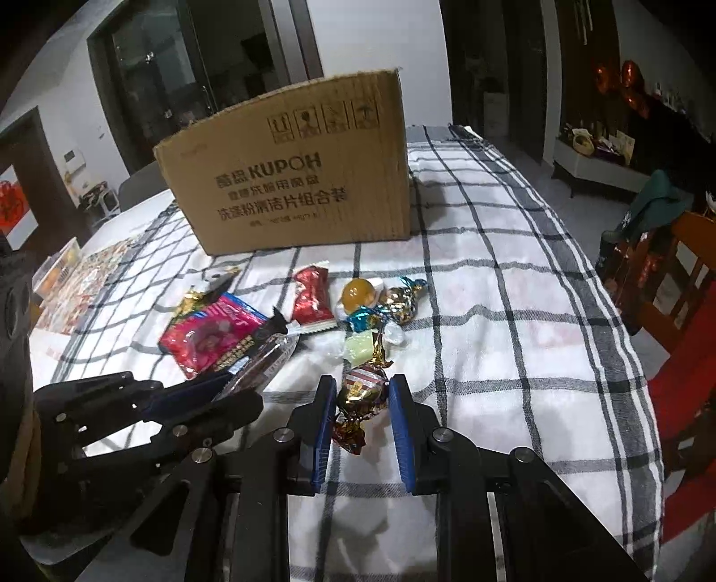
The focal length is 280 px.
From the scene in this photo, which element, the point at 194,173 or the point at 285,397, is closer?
the point at 285,397

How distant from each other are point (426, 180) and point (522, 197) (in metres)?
0.127

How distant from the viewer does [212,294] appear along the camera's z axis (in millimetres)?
230

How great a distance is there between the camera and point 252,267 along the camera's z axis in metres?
0.260

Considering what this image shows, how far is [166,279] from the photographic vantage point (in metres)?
0.287

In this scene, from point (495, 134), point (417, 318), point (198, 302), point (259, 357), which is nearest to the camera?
point (259, 357)

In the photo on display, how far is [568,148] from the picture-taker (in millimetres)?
1389

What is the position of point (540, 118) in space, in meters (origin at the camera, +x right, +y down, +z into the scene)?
(1.685, -1.790, 1.724)

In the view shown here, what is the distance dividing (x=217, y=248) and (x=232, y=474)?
0.274m

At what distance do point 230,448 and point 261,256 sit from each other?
0.630 feet

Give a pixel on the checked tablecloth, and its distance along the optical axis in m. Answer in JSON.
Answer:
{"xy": [492, 339], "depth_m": 0.165}

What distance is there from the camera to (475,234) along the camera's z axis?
0.777ft

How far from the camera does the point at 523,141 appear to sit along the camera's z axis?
2.213 m

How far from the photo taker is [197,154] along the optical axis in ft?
0.601

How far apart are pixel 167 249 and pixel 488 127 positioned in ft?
11.623

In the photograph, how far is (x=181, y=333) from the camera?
0.176 meters

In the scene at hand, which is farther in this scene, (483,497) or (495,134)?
(495,134)

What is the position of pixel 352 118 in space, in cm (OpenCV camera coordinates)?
(-0.7, -13.2, 15.9)

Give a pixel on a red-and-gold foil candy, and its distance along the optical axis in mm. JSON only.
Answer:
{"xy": [363, 381], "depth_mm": 117}
